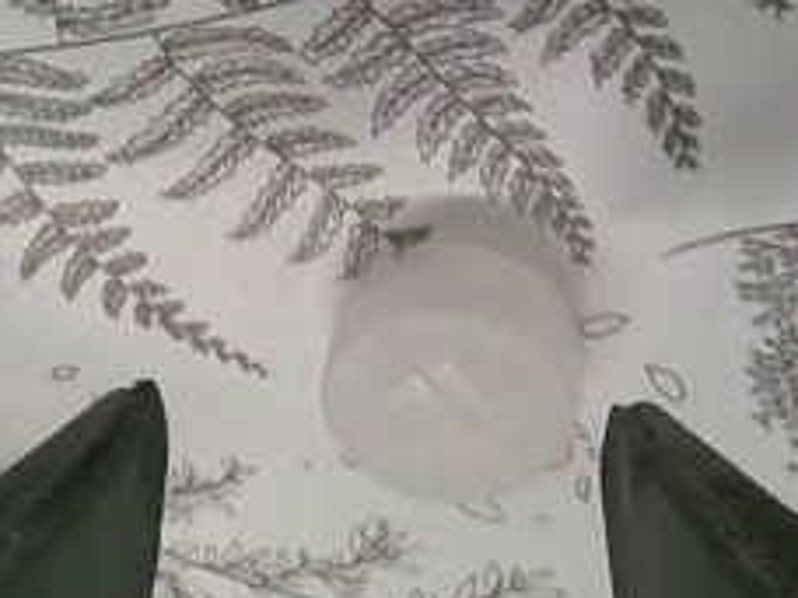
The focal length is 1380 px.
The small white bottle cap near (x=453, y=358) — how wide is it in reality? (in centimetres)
roughly 3.2 cm
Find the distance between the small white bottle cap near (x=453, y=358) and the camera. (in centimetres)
roughly 17.6 cm
